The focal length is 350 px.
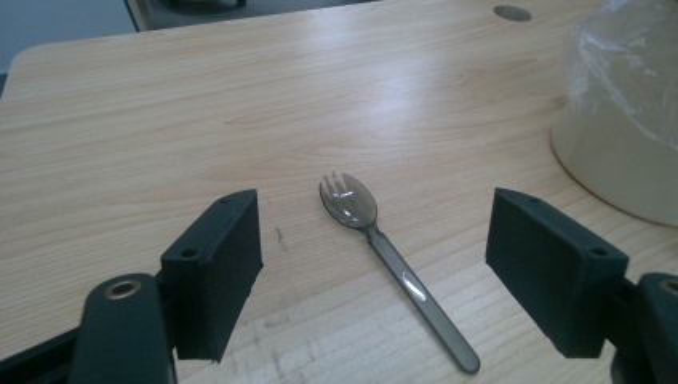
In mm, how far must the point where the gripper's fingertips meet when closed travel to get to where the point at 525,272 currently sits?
48

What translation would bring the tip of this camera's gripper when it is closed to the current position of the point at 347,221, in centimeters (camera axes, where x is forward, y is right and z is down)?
(10.2, -0.4, 1.1)

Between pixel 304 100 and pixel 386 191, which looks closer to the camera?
pixel 386 191

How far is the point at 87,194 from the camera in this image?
226 mm

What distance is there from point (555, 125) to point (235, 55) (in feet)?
0.976

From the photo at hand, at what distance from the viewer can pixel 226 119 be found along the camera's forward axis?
281 millimetres

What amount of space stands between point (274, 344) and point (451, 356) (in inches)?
3.48

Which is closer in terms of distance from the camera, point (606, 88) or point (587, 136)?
point (606, 88)

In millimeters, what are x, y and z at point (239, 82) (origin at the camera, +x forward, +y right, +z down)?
(315, -91, -100)

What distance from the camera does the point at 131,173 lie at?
0.783 ft

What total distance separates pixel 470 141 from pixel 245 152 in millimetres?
176

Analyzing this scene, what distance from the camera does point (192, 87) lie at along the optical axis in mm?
306

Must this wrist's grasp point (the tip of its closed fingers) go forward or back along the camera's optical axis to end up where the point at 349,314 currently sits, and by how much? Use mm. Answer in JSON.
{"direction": "forward", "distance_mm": 69}

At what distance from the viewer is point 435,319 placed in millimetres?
181

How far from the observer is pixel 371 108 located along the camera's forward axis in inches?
11.81

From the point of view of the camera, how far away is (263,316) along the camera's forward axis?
180mm

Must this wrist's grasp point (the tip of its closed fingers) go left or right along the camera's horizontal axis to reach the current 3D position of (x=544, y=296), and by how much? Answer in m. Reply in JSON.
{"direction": "right", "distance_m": 0.038}

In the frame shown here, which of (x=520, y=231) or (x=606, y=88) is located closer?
(x=520, y=231)

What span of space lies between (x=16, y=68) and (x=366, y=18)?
354 millimetres

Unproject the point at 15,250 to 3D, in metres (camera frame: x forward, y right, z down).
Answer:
(0.198, -0.186, 0.033)

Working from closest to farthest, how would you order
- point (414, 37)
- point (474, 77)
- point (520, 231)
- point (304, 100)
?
point (520, 231) < point (304, 100) < point (474, 77) < point (414, 37)

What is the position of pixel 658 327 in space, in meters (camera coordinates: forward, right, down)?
(0.056, 0.051, 0.022)

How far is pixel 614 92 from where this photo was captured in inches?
7.90

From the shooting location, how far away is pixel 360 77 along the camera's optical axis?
1.083ft

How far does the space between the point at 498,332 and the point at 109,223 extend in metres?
0.233

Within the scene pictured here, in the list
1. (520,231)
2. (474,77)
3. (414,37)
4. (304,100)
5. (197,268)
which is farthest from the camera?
(414,37)

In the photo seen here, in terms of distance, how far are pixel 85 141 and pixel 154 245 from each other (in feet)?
0.391
